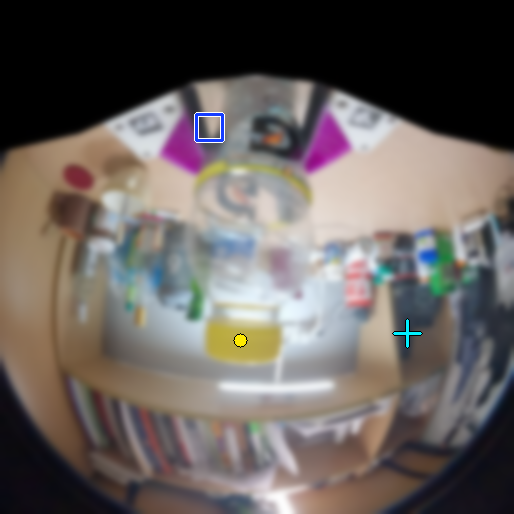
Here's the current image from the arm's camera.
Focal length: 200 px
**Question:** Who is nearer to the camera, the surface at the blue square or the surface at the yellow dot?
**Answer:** the surface at the yellow dot

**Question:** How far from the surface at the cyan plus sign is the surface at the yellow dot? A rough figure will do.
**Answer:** about 1081 mm

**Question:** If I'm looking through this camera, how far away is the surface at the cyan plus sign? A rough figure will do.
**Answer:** about 740 mm

